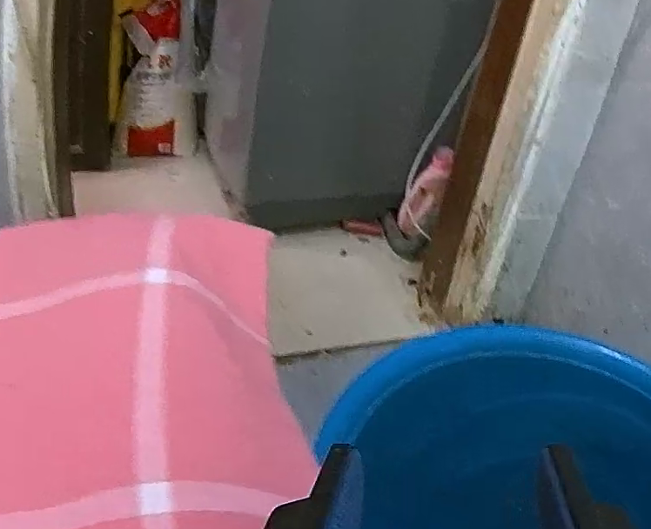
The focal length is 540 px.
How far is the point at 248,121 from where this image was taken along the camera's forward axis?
1.06 m

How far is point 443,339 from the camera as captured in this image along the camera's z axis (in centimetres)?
34.4

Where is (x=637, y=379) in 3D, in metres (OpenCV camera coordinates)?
(0.213, 0.078, 0.317)

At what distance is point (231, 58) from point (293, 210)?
0.39 meters

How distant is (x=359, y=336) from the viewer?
974mm

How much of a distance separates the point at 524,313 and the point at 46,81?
91.0cm

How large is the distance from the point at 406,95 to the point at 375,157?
0.505ft

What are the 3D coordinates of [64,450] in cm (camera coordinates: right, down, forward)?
(-8.4, 5.3, 14.5)

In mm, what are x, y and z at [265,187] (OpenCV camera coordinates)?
(-132, -164, 1131)

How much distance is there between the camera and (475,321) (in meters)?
0.99

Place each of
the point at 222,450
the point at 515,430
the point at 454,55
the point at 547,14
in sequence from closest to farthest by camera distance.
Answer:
the point at 222,450 < the point at 515,430 < the point at 547,14 < the point at 454,55

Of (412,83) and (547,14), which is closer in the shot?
(547,14)

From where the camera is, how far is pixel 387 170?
3.946 feet

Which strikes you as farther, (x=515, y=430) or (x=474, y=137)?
(x=474, y=137)

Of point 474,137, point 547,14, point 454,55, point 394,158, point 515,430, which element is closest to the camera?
point 515,430

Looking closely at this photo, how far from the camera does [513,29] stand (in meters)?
0.75

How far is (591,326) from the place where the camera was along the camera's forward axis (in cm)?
81.1

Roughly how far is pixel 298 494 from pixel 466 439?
0.869 feet

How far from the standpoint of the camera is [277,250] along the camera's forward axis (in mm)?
1177

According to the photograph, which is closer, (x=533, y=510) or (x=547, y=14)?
(x=533, y=510)

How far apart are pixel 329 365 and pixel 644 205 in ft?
1.90

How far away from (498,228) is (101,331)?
795mm

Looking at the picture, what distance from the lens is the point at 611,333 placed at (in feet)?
2.52
